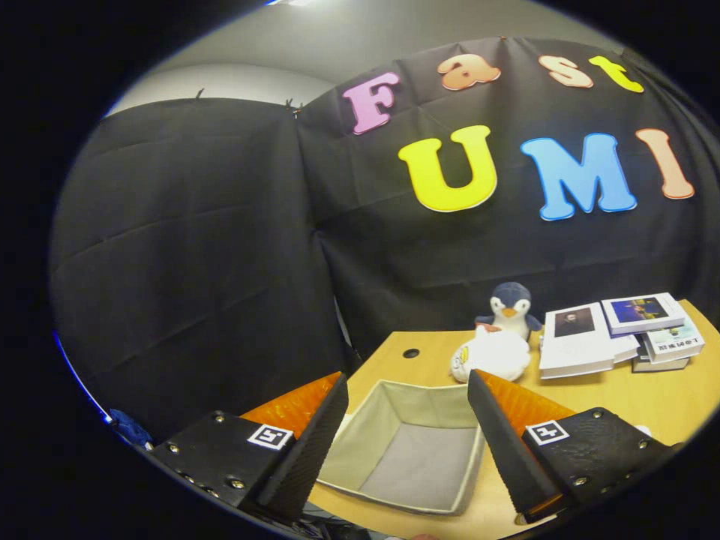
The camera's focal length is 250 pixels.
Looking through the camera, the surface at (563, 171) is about 520 millimeters away.
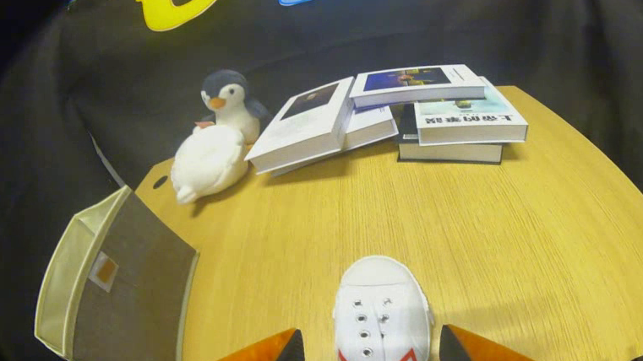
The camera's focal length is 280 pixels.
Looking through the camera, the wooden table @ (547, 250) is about 213 millimeters away.
